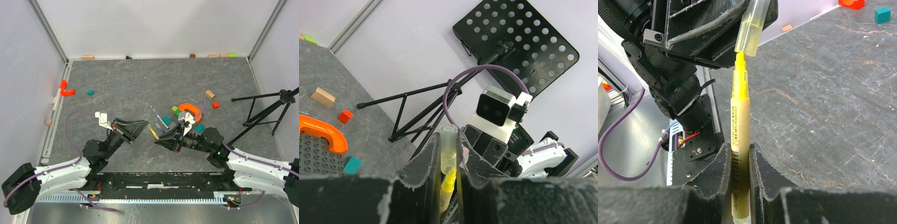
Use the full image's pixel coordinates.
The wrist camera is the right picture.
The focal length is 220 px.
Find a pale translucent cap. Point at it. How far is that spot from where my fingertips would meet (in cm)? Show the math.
Where the fingertips would meet: pixel (741, 147), depth ≈ 15.0 cm
Pale translucent cap: pixel (754, 28), depth ≈ 11.4 cm
Forward = object depth - fingertip depth = 11.4 - 15.0 = -3.6 cm
Right of the fingertips ≈ 0.7 cm
Down from the fingertips ≈ -6.6 cm
Straight-line distance = √(forward² + right² + down²) = √((-3.6)² + 0.7² + (-6.6)²) = 7.6 cm
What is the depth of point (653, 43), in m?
0.17
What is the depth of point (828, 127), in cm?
37.5
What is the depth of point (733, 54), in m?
0.17
